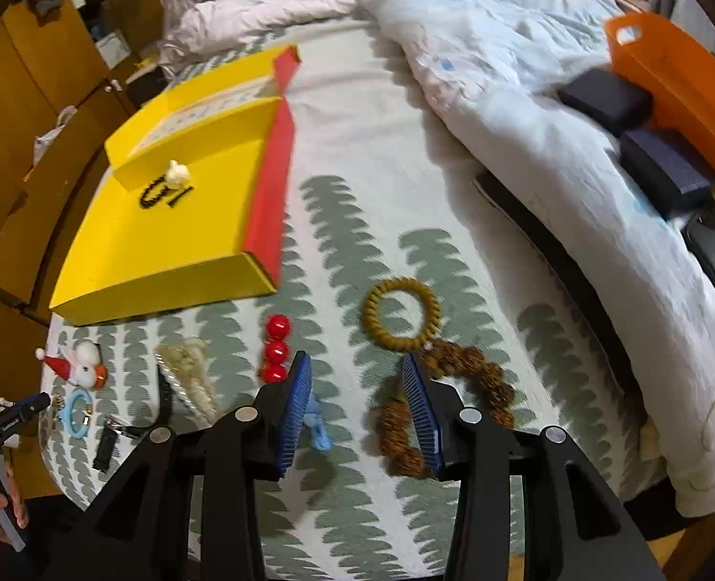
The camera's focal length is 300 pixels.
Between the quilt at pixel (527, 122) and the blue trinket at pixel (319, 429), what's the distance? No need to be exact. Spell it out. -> Thirty-one centimetres.
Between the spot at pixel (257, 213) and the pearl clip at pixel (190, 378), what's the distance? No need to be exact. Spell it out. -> Fourteen centimetres.
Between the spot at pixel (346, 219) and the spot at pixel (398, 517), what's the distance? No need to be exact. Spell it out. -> Twenty-five centimetres.
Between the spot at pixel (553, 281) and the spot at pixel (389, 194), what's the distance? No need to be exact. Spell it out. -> Eighteen centimetres.
